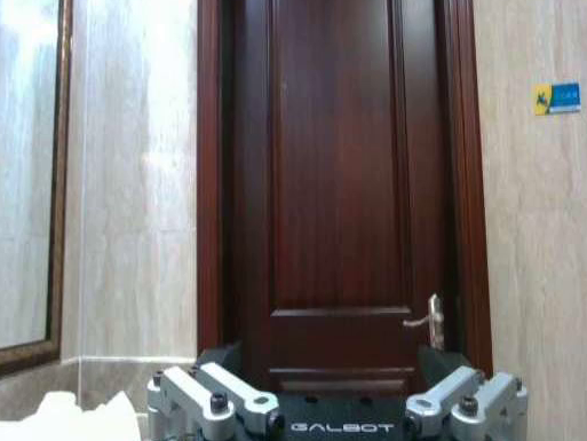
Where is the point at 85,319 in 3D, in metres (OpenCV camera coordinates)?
(-0.636, 0.226, 1.170)

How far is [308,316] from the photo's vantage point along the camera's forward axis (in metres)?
1.163

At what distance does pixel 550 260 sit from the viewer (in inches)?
38.17

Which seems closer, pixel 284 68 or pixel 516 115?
pixel 516 115

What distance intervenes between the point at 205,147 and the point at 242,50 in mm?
308

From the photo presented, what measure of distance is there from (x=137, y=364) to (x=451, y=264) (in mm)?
949

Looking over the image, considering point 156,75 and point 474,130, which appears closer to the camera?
point 474,130

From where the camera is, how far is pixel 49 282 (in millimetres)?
1048

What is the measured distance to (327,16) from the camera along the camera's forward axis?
123.5 centimetres

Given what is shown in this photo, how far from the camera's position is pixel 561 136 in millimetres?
991

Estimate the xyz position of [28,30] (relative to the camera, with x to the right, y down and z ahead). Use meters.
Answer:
(-0.874, -0.470, 1.286)

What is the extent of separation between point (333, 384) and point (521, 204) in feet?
2.142

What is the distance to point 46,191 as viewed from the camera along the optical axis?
1.225 m

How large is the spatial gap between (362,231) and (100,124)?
2.852 feet

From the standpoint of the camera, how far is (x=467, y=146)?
1.013 meters

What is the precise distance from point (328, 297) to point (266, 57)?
0.624 m

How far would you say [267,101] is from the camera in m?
1.242

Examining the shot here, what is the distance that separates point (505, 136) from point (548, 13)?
0.296 metres

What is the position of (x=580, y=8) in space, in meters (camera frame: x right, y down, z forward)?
(0.804, -0.445, 1.016)

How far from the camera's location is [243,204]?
122.2 cm

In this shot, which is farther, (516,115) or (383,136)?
(383,136)
